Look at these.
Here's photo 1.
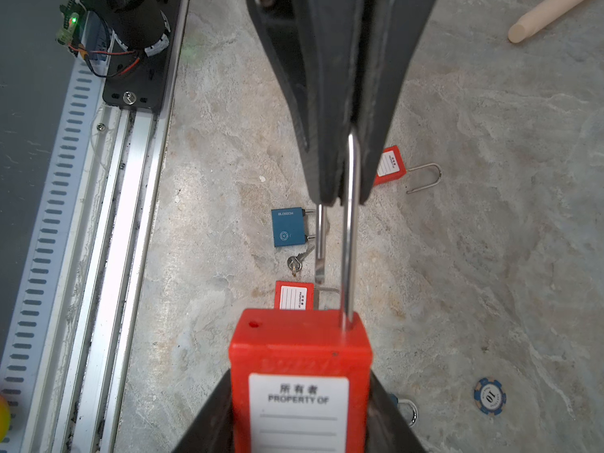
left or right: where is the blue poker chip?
right
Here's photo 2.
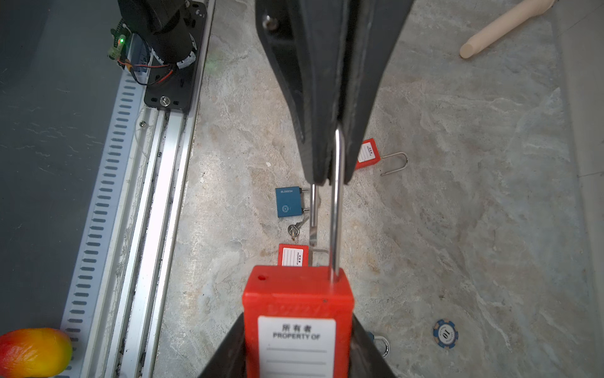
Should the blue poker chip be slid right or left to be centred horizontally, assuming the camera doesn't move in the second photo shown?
left
